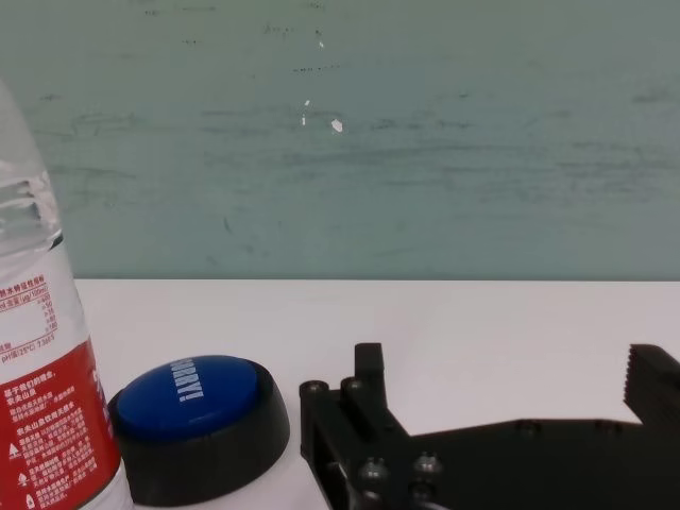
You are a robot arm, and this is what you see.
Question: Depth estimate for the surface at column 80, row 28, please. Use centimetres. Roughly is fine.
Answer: 51

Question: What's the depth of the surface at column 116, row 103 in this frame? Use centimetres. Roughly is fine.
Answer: 53

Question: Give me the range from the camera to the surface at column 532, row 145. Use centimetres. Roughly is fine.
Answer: 45

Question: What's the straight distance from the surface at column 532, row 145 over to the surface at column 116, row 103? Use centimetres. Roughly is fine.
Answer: 33

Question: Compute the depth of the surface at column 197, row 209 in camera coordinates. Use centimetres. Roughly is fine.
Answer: 54

